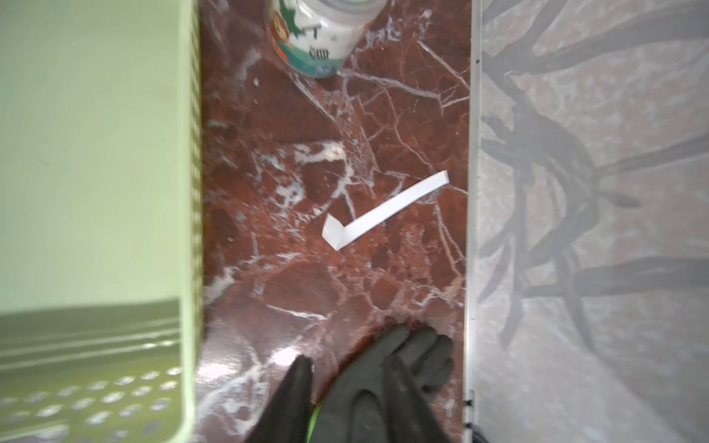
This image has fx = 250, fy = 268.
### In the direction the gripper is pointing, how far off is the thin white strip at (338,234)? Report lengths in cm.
Around 16 cm forward.

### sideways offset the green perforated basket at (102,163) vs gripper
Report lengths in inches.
Estimate: 7 in left.

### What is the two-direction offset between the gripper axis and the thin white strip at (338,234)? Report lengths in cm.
In the gripper's frame, pointing the fingers straight at the thin white strip at (338,234) calls for a shift of 1 cm left and 3 cm down.

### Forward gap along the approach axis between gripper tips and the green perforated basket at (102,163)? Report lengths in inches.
The green perforated basket at (102,163) is 4 in ahead.

